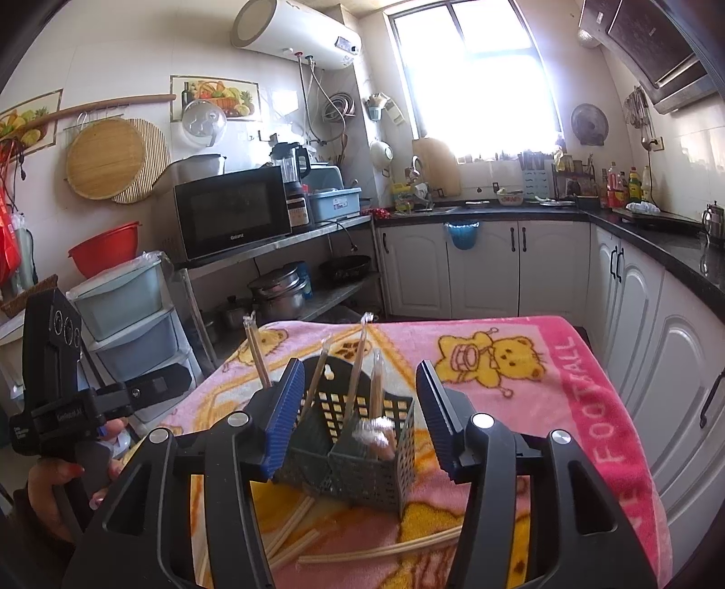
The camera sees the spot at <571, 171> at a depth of 49.4in.
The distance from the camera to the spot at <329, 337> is 26.2in.
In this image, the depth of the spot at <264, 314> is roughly 45.1in.
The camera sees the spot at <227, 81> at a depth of 41.7in.
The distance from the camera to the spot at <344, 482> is 9.2in.
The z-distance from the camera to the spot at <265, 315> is 44.9in.
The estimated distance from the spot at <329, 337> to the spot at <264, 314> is 23.0in.
